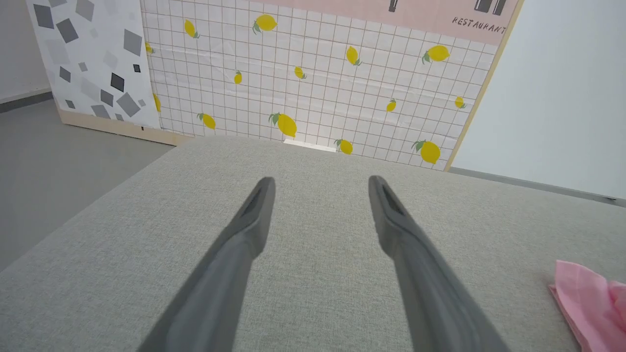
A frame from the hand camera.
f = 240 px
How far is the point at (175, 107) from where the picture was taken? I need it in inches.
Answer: 40.6 inches
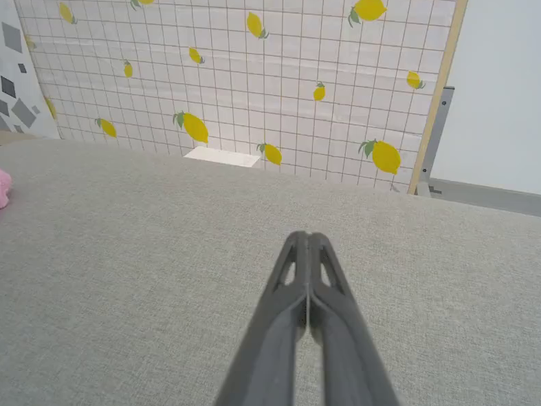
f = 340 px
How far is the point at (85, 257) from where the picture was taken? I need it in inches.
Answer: 13.1 inches
